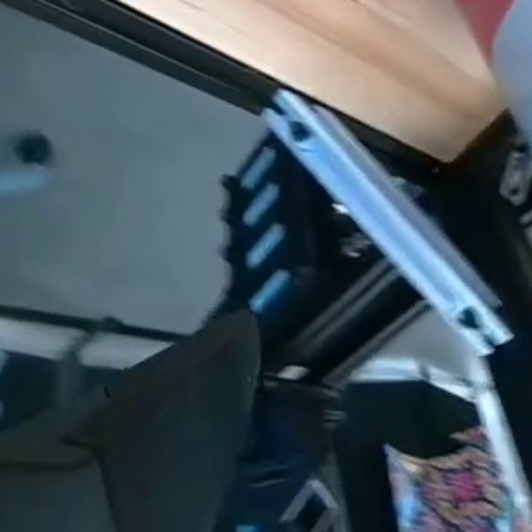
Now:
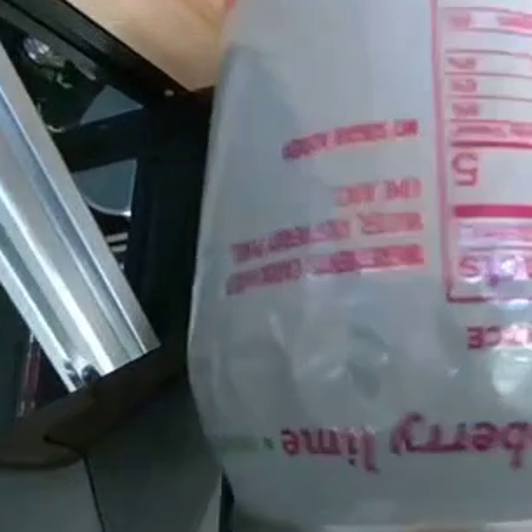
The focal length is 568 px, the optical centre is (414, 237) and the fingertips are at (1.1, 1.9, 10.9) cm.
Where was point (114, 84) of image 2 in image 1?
[403, 173]
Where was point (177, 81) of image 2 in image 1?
[435, 159]
